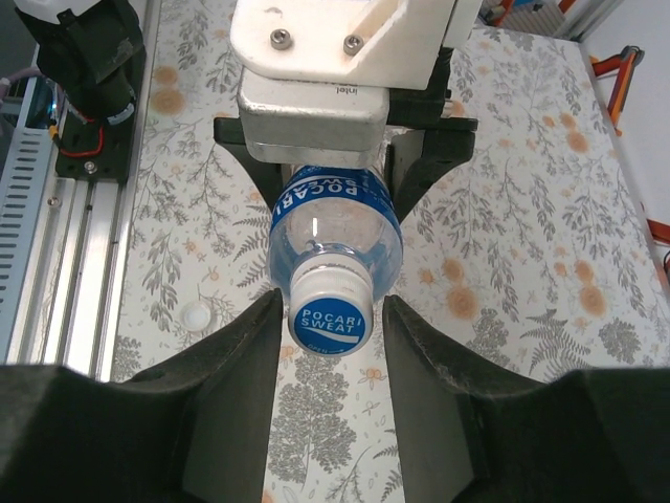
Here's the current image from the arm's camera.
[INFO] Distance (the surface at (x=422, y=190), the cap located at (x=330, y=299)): 10.2 cm.
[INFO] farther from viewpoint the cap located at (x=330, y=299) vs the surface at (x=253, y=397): The cap located at (x=330, y=299).
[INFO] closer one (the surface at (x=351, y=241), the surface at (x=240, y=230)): The surface at (x=351, y=241).
